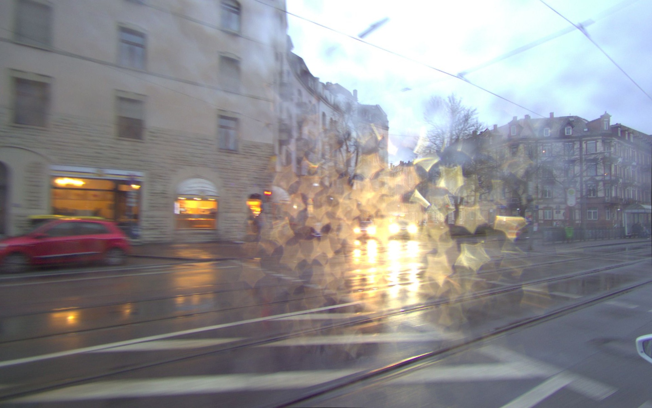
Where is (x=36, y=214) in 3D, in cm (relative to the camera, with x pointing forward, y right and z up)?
(1404, -1228, -33)

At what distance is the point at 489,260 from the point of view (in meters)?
17.5

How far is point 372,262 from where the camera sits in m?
11.1

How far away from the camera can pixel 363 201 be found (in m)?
48.7

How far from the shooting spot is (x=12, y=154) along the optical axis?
1433 centimetres

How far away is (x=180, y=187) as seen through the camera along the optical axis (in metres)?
17.5

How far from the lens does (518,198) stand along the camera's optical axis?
673 inches

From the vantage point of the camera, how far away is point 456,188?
124 ft

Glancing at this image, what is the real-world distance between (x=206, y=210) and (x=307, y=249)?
6959 mm

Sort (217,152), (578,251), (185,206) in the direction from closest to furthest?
(578,251) < (217,152) < (185,206)

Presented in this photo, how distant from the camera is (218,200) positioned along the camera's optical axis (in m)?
19.3

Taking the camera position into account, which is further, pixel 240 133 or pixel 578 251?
pixel 240 133

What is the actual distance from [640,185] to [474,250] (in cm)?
7502

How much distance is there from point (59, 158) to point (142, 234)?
4.77 meters

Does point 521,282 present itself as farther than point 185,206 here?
No

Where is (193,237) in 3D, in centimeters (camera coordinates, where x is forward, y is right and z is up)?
(1846, -744, -166)

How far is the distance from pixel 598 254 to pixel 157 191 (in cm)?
2059

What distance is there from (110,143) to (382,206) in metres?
41.5

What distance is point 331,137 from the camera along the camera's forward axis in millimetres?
42302

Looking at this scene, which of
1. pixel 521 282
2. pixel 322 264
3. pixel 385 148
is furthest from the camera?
pixel 385 148

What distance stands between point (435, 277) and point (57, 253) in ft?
79.5

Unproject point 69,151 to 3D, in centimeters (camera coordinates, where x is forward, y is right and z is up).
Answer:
(1542, -1193, 243)

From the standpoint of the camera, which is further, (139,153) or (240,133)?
(240,133)
